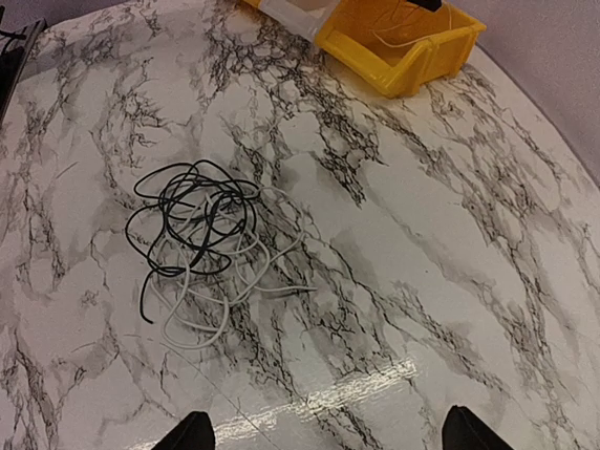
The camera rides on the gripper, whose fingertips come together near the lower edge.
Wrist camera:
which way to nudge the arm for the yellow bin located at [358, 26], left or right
right
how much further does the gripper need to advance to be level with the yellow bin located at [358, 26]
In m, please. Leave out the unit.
0.408
